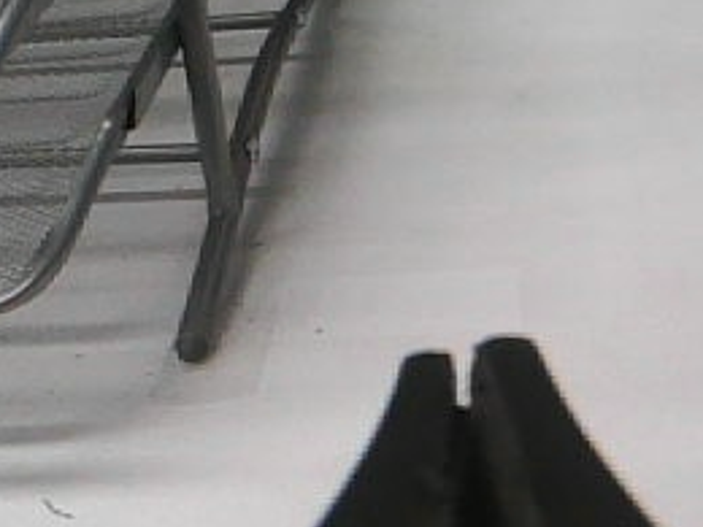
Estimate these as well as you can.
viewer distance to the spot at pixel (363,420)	38cm
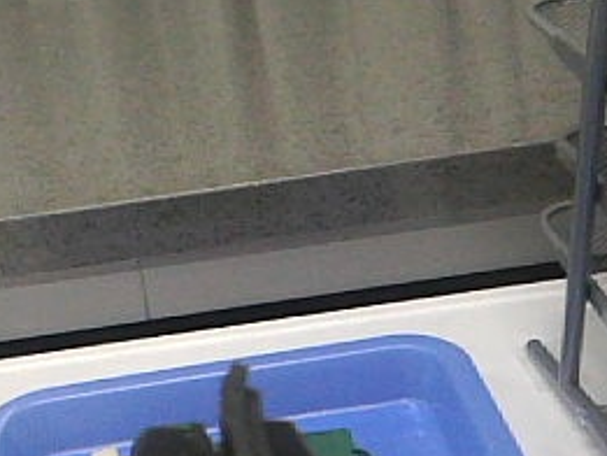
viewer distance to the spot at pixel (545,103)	76cm
